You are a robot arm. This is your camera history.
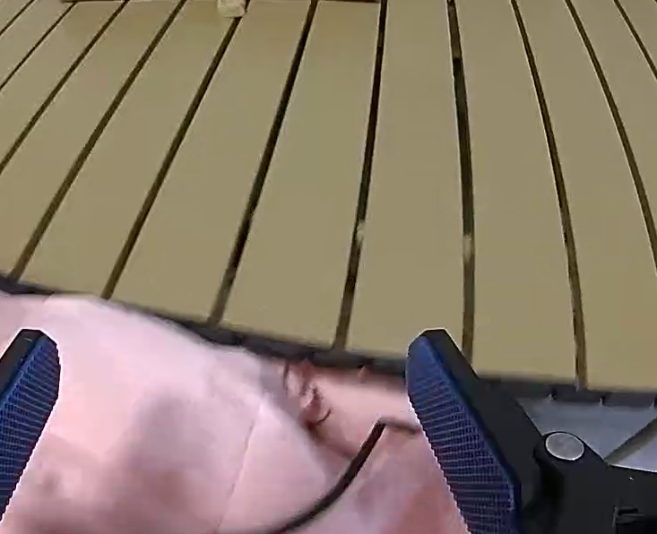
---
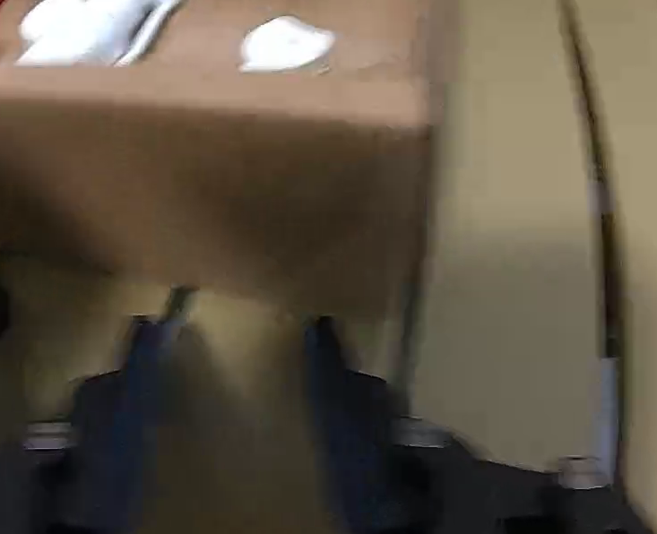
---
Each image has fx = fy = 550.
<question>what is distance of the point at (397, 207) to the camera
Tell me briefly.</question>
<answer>Depth: 8.9 centimetres.</answer>
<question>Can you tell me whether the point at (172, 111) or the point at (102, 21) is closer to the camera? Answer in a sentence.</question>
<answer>The point at (172, 111) is nearer.</answer>
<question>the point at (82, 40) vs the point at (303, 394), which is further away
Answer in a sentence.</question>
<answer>The point at (82, 40) is further.</answer>
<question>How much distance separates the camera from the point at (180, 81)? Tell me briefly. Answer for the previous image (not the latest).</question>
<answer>36.1 centimetres or so.</answer>
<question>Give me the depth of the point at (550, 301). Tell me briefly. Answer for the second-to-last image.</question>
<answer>Close to 26.2 centimetres.</answer>
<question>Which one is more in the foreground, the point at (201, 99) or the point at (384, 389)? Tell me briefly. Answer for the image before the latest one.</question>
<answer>The point at (384, 389), I think.</answer>
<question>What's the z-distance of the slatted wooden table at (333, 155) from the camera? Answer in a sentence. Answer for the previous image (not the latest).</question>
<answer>I'd estimate 31.8 centimetres.</answer>
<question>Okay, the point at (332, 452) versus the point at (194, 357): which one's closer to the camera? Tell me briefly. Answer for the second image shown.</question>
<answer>The point at (332, 452), I think.</answer>
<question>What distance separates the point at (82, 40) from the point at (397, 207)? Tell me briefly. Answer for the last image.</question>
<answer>About 12.6 centimetres, straight-line.</answer>
